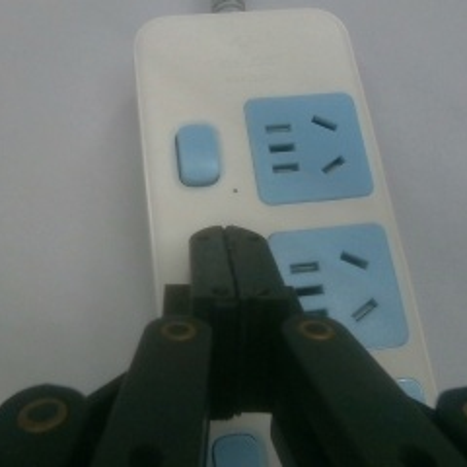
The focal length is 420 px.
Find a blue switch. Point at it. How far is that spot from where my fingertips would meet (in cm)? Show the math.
Where the fingertips would meet: at (219, 257), depth ≈ 11.2 cm
Blue switch: at (197, 152), depth ≈ 12.2 cm
Forward = object depth - fingertip depth = 12.2 - 11.2 = 1.0 cm
Right of the fingertips ≈ -0.6 cm
Down from the fingertips ≈ -3.0 cm
Distance = sqrt(forward^2 + right^2 + down^2) = sqrt(1.0^2 + (-0.6)^2 + (-3.0)^2) = 3.2 cm
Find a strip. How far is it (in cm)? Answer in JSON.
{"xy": [242, 78], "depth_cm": 13.2}
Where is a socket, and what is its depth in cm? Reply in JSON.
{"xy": [343, 283], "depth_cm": 11.5}
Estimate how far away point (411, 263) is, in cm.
15.0
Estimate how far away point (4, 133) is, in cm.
15.3
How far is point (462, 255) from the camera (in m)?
0.152
